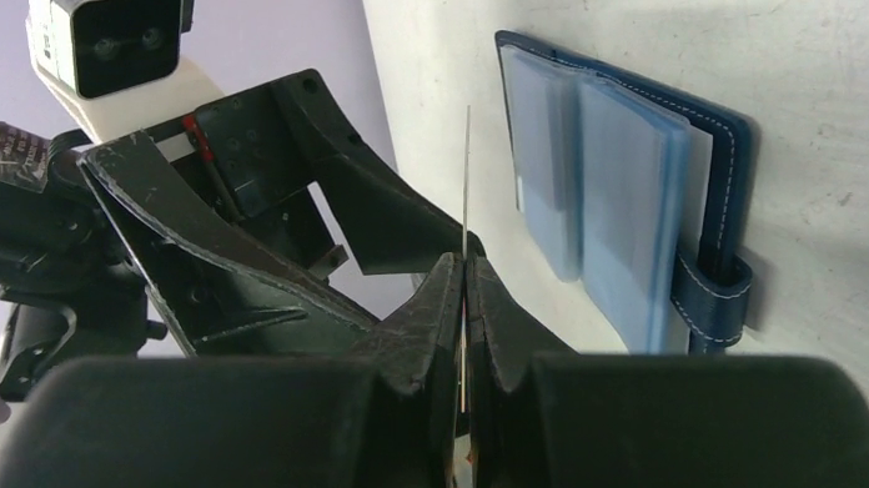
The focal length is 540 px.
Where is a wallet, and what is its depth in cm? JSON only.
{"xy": [631, 152], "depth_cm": 17.3}
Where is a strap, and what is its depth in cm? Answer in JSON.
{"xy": [711, 305], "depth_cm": 15.1}
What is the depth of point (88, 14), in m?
0.184
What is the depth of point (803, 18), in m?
0.118
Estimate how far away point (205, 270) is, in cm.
19.8
